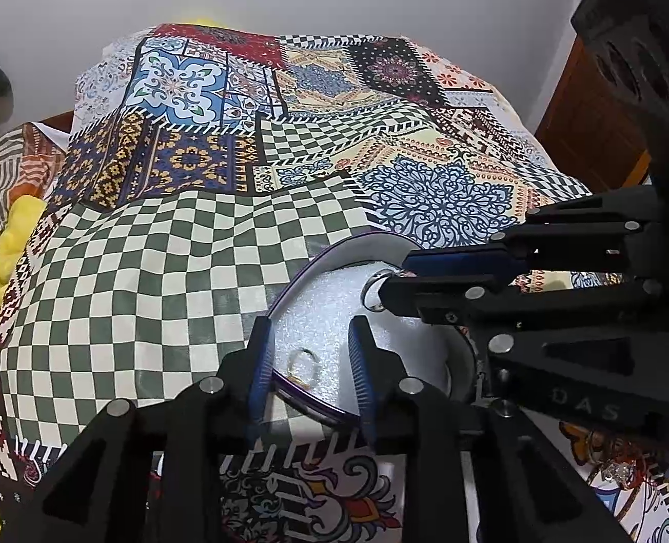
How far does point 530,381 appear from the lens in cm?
6.5

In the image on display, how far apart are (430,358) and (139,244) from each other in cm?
17.7

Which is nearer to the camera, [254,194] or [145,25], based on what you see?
[254,194]

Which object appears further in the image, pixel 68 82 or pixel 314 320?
pixel 68 82

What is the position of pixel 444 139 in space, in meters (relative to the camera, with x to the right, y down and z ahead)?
(0.111, -0.129, 0.281)

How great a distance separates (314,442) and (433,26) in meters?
1.612

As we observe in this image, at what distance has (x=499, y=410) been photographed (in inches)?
2.68

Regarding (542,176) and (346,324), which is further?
(542,176)

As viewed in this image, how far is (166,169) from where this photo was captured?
0.255m

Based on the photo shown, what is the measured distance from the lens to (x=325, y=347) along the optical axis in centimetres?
14.3

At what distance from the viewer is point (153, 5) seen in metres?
0.687

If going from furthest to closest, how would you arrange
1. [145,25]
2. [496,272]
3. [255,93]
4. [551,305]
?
[145,25] > [255,93] > [496,272] > [551,305]

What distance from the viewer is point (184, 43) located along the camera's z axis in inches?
12.68

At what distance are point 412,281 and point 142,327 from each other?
0.133 metres

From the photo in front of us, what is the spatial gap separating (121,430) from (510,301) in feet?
0.371

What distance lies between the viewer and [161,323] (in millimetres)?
149

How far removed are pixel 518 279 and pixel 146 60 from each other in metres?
0.456

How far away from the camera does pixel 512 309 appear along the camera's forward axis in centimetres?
8.3

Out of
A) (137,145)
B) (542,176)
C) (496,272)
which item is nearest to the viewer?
(496,272)

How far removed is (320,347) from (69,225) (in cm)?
20.9

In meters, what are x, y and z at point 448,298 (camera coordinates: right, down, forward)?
(0.042, 0.010, 0.111)

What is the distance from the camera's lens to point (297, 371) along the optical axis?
0.134 meters

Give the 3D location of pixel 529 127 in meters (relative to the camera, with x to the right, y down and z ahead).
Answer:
(1.410, -0.975, 1.756)
